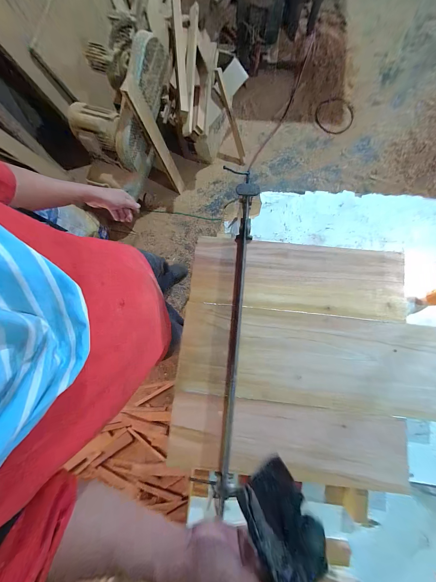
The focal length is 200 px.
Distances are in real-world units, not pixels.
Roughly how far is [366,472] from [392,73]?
8.915ft

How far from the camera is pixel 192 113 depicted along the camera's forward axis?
1.208 metres

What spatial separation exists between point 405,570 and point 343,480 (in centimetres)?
32.2

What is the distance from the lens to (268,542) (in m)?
0.222

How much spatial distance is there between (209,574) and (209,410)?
0.320 metres

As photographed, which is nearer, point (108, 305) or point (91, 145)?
point (108, 305)

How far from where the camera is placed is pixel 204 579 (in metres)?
0.224

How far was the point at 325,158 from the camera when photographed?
4.988 feet

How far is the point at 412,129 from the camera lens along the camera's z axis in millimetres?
1515

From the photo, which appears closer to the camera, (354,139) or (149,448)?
(149,448)

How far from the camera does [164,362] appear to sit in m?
1.359

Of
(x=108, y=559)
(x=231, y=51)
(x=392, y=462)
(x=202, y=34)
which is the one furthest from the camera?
(x=231, y=51)

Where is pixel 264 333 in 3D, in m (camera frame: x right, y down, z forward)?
(0.130, 0.119, 0.573)

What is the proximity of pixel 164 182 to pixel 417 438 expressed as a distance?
1.816 metres

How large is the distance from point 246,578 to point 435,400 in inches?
24.10

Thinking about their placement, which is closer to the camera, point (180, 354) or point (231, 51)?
point (180, 354)

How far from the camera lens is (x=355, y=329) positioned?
564mm

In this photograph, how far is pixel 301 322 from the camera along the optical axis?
574mm

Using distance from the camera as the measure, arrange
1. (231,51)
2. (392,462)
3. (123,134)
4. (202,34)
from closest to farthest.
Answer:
(392,462) → (123,134) → (202,34) → (231,51)

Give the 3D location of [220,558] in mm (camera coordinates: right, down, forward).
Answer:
(3, 312, 240)

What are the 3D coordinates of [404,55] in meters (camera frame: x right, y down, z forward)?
(1.479, -1.859, 1.620)

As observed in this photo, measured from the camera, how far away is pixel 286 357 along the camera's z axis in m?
0.560

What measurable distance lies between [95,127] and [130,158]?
0.188 m
